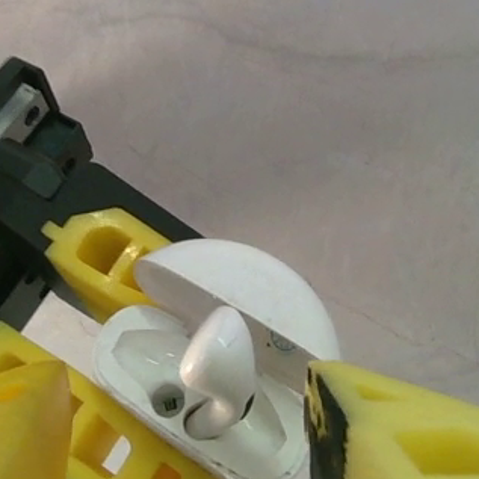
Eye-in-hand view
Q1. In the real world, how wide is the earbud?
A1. 1.4 centimeters.

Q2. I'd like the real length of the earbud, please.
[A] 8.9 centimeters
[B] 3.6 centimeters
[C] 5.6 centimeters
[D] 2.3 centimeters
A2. D

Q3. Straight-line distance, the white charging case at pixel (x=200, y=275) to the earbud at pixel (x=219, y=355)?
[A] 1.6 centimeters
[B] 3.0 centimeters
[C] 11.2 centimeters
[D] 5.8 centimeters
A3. A

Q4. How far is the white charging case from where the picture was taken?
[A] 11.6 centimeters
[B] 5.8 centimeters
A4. A

